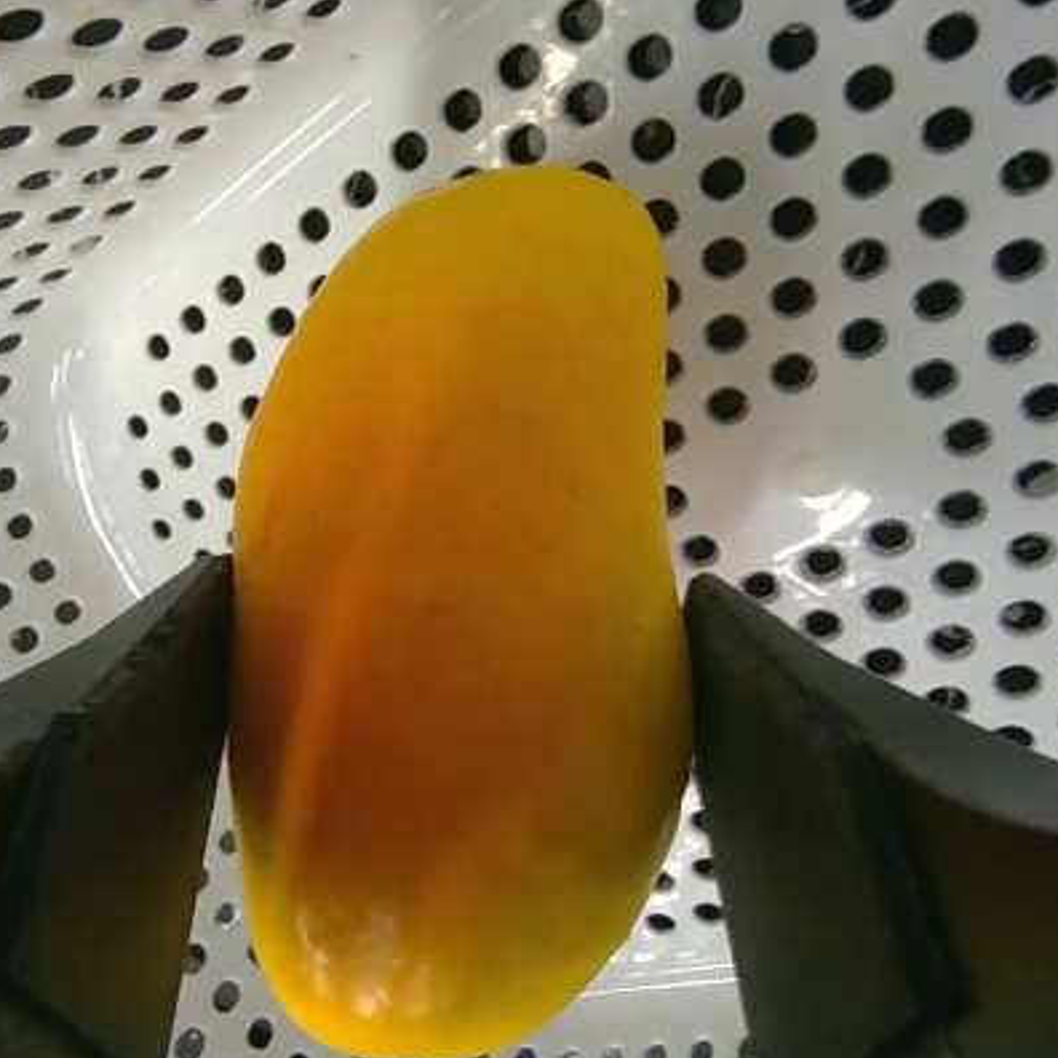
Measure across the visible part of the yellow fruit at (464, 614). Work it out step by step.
Real size ≈ 5.6 cm
Edges: (236, 614), (677, 614)
Apparent size = 677 − 236 = 441 px
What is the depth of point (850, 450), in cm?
16.8
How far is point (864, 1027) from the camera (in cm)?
8.2
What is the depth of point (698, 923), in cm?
21.9
